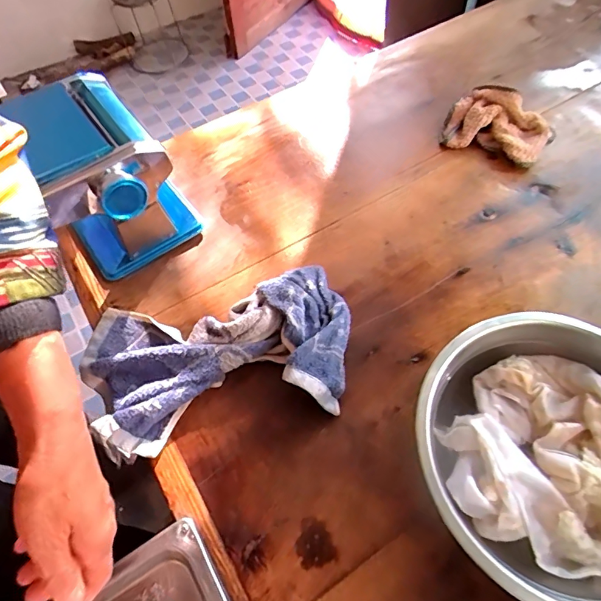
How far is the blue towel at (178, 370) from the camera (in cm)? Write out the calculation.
Endpoints: (80, 376), (350, 316)
Actual size ≈ 27.6 cm
Size in pixels = √((350 - 80)² + (376 - 316)²) = 277 px
Focal length ≈ 450 px
Distance from the camera = focal length · actual size / size in pixels = 450 · 27.6 / 277 = 44.8 cm
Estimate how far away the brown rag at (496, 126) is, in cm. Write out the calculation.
Endpoints: (449, 110), (553, 137)
Actual size ≈ 15.0 cm
Size in pixels = √((553 - 449)² + (137 - 110)²) = 107 px
Distance from the camera = focal length · actual size / size in pixels = 450 · 15.0 / 107 = 63.1 cm
